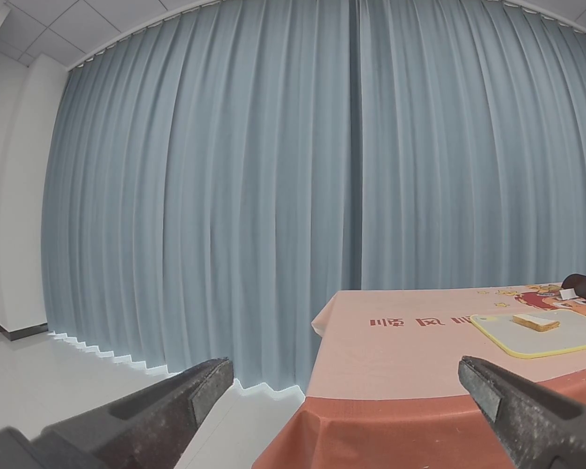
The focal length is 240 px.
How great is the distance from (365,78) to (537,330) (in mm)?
1423

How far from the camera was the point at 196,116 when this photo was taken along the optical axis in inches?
58.36

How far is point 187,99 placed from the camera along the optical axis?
150.6cm

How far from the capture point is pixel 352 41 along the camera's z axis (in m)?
1.28

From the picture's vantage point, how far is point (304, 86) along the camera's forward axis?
4.305 ft

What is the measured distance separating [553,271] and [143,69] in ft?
10.51

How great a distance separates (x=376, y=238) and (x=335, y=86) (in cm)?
90.2

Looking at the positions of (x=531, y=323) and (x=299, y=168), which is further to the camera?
(x=299, y=168)

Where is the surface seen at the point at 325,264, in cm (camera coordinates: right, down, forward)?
(16.9, 15.3, 125.0)

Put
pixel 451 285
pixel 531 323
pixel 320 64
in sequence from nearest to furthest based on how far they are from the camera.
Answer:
1. pixel 531 323
2. pixel 451 285
3. pixel 320 64

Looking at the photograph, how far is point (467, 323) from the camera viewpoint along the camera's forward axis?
0.37 meters

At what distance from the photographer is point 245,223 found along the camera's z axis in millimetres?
1387

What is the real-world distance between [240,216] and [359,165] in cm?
70.7

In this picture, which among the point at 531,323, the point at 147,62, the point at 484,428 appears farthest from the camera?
the point at 147,62

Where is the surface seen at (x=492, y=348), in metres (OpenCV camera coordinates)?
(0.283, 0.167, 0.257)

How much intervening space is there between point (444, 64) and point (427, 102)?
338mm

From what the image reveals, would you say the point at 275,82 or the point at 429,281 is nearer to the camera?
the point at 429,281

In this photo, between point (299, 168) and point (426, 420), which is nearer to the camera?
point (426, 420)

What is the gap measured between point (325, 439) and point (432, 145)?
138.0 centimetres

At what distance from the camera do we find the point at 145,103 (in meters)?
1.59

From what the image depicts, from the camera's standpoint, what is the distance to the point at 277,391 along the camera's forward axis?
1.35m

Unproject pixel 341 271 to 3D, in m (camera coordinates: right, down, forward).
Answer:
(0.241, 0.189, 1.198)

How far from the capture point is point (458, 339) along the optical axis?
0.31 m
